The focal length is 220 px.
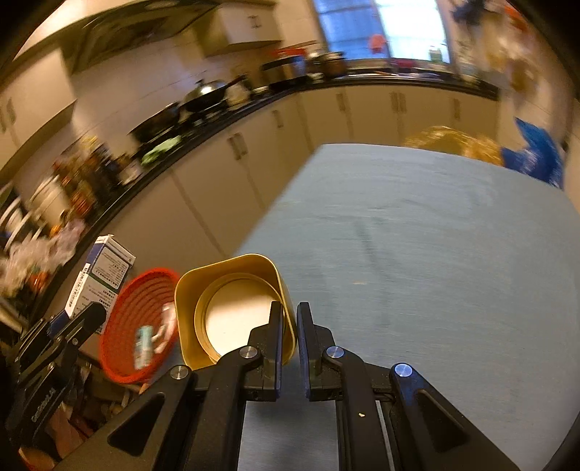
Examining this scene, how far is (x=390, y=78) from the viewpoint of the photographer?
37.62 inches

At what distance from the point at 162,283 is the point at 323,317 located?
28.8 cm

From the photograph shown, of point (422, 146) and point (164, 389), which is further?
point (422, 146)

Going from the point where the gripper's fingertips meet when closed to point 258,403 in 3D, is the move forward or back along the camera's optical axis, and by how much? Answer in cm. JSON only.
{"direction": "forward", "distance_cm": 4.0}

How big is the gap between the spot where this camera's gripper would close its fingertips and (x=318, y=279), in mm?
125

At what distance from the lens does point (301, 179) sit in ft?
1.333

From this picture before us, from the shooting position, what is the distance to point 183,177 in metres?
0.812

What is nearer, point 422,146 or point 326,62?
point 422,146

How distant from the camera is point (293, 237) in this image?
0.305 metres

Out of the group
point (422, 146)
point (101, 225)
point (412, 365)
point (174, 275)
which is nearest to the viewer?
point (412, 365)

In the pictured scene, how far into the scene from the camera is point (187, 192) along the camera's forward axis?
0.849 meters

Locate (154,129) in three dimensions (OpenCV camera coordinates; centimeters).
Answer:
(-60.8, -56.2, 79.3)

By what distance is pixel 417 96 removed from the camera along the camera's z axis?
0.937m

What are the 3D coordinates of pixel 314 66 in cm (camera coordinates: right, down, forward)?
(24.5, -153.6, 138.2)

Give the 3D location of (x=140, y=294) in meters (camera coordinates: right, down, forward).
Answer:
(-0.273, 0.085, 0.350)

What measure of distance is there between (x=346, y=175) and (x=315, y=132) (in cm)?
138.2

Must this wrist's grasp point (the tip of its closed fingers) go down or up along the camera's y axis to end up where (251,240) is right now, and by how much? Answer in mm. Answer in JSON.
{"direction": "up", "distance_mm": 51}

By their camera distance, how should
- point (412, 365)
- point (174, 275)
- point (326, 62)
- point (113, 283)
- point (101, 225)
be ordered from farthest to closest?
1. point (326, 62)
2. point (101, 225)
3. point (174, 275)
4. point (412, 365)
5. point (113, 283)

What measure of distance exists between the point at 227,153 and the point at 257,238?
2.733 feet

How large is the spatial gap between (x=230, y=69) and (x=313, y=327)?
2.047 m

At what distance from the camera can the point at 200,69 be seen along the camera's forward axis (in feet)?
3.764

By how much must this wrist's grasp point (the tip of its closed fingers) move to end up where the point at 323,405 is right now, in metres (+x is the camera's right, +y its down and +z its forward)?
(0.032, 0.098, 0.027)

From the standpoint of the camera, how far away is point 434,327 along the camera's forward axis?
0.559ft

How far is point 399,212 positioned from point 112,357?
0.507 metres

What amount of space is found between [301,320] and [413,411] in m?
0.065

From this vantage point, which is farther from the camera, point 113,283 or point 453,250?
point 453,250

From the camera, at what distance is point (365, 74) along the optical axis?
1.168 meters
